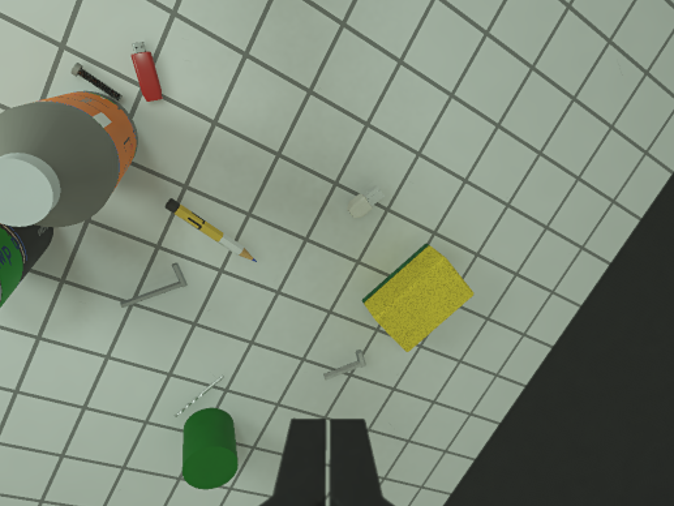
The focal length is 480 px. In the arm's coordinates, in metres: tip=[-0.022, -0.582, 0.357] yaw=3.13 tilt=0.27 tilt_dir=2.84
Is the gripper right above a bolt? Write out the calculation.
Bolt: pixel (94, 81)
Going straight down, the gripper lands at: (237, 187)
Offset right in the picture ≈ -0.096 m
Offset up in the picture ≈ 0.084 m
Picture right, in the arm's axes = (cos(yaw), sin(yaw)) = (cos(3.13), sin(3.13)) = (-1.000, 0.012)
Picture up, in the arm's axes = (-sin(yaw), cos(yaw)) = (-0.012, -1.000)
Move = offset right × picture right + offset up × picture up = -0.096 × (-1.000, 0.012) + 0.084 × (-0.012, -1.000) = (0.095, -0.085) m
Goal = tip + move = (-0.022, -0.582) + (0.095, -0.085) = (0.073, -0.667) m
Length of the move = √(0.095² + (-0.085)²) = 0.127 m
Lined up (within 0.02 m)? 0.127 ≥ 0.02, so no
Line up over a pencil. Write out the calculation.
Pencil: pixel (207, 228)
Going straight down, the gripper lands at: (237, 187)
Offset right in the picture ≈ -0.027 m
Offset up in the picture ≈ -0.032 m
Picture right, in the arm's axes = (cos(yaw), sin(yaw)) = (cos(3.13), sin(3.13)) = (-1.000, 0.012)
Picture up, in the arm's axes = (-sin(yaw), cos(yaw)) = (-0.012, -1.000)
Move = offset right × picture right + offset up × picture up = -0.027 × (-1.000, 0.012) + (-0.032) × (-0.012, -1.000) = (0.027, 0.032) m
Goal = tip + move = (-0.022, -0.582) + (0.027, 0.032) = (0.005, -0.550) m
Length of the move = √(0.027² + 0.032²) = 0.042 m
Lined up before the move (within 0.02 m)? 0.042 ≥ 0.02, so no
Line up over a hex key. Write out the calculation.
Hex key: pixel (159, 291)
Going straight down, the gripper lands at: (237, 187)
Offset right in the picture ≈ -0.072 m
Offset up in the picture ≈ -0.087 m
Picture right, in the arm's axes = (cos(yaw), sin(yaw)) = (cos(3.13), sin(3.13)) = (-1.000, 0.012)
Picture up, in the arm's axes = (-sin(yaw), cos(yaw)) = (-0.012, -1.000)
Move = offset right × picture right + offset up × picture up = -0.072 × (-1.000, 0.012) + (-0.087) × (-0.012, -1.000) = (0.073, 0.086) m
Goal = tip + move = (-0.022, -0.582) + (0.073, 0.086) = (0.051, -0.496) m
Length of the move = √(0.073² + 0.086²) = 0.113 m
Lined up before the move (within 0.02 m)? 0.113 ≥ 0.02, so no
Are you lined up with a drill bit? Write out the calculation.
Drill bit: pixel (201, 394)
Going straight down, the gripper lands at: (237, 187)
Offset right in the picture ≈ -0.047 m
Offset up in the picture ≈ -0.202 m
Picture right, in the arm's axes = (cos(yaw), sin(yaw)) = (cos(3.13), sin(3.13)) = (-1.000, 0.012)
Picture up, in the arm's axes = (-sin(yaw), cos(yaw)) = (-0.012, -1.000)
Move = offset right × picture right + offset up × picture up = -0.047 × (-1.000, 0.012) + (-0.202) × (-0.012, -1.000) = (0.049, 0.201) m
Goal = tip + move = (-0.022, -0.582) + (0.049, 0.201) = (0.027, -0.381) m
Length of the move = √(0.049² + 0.201²) = 0.207 m
Lined up (within 0.02 m)? 0.207 ≥ 0.02, so no
